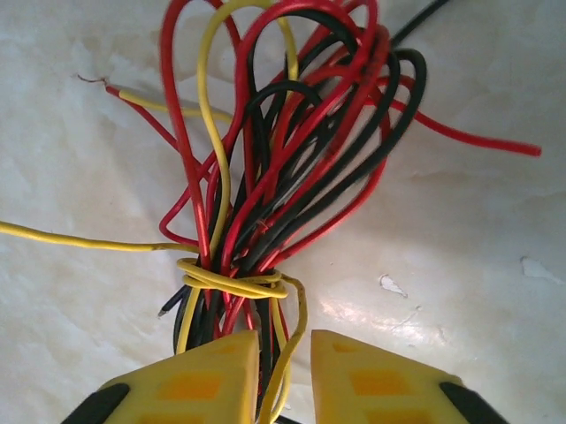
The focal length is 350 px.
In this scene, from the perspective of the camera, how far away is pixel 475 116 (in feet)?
0.402

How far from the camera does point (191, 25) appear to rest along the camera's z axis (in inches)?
5.69

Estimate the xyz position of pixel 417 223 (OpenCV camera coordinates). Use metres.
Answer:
(0.052, 0.003, 0.135)

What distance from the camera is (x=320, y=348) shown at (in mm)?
78

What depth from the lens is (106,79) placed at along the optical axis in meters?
0.161

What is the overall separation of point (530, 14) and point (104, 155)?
0.594ft

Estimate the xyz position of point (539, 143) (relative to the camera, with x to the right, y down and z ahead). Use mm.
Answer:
(88, -25, 119)

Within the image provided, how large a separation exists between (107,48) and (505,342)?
0.691ft

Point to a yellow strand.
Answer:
[232,283]

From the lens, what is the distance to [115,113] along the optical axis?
163 mm

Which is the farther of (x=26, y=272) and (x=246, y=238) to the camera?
(x=26, y=272)

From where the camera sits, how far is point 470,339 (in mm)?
138

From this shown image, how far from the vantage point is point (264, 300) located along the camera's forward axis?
12.5 cm

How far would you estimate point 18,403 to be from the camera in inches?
8.84

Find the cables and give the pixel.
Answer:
(283,159)

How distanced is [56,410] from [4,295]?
0.258 ft

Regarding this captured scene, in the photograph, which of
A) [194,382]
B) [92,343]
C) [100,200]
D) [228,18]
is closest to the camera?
[194,382]

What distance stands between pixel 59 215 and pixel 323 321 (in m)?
0.149

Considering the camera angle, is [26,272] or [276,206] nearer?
[276,206]
